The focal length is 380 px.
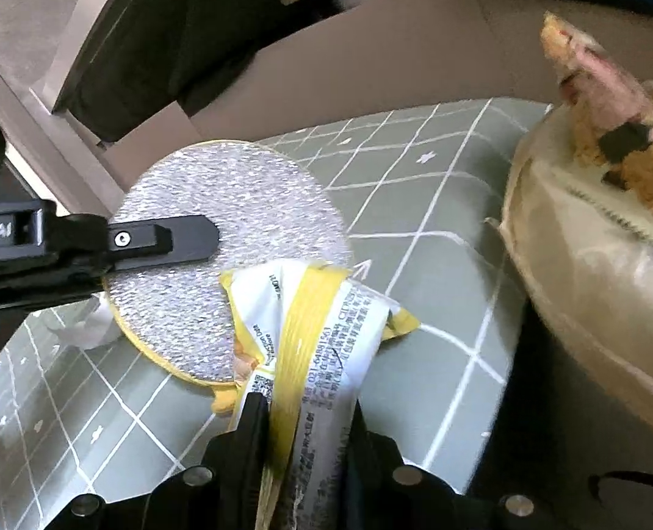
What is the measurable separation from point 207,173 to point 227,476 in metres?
0.118

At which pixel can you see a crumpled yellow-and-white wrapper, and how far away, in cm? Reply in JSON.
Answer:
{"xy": [328, 333], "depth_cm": 10.3}

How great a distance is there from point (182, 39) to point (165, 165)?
0.337 meters

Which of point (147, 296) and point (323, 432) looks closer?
point (323, 432)

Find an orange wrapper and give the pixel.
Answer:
(634, 136)

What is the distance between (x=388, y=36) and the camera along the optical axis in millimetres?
276

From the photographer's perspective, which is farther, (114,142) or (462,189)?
(114,142)

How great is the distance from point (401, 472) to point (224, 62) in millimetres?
436

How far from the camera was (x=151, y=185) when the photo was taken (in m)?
0.139

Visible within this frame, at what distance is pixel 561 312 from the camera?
112 mm

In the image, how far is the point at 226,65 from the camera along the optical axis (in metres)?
0.381

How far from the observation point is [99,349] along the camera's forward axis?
25.1 cm

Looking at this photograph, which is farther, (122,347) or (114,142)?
(114,142)

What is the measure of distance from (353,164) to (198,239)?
0.551 feet

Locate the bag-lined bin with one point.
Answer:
(639, 291)

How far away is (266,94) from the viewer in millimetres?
401

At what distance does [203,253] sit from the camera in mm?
138

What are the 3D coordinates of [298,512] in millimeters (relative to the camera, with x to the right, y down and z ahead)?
(-7, 67, 86)

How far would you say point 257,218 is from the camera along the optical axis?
15.6 cm

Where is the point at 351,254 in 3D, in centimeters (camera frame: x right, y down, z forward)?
(1.3, -0.6, 19.5)
